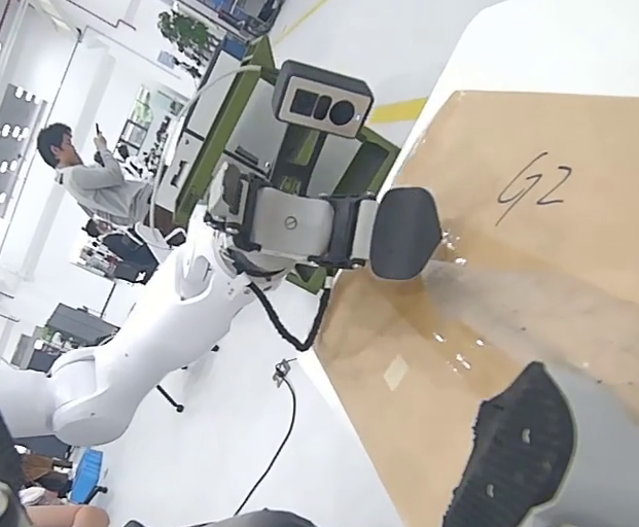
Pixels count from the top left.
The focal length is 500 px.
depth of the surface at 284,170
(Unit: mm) 2101 mm
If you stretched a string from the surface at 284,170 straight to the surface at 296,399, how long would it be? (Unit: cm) 98.4 cm
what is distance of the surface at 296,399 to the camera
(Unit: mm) 2154 mm
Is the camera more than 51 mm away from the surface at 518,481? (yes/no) yes
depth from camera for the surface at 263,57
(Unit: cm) 183.4 cm
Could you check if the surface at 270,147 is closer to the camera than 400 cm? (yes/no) yes
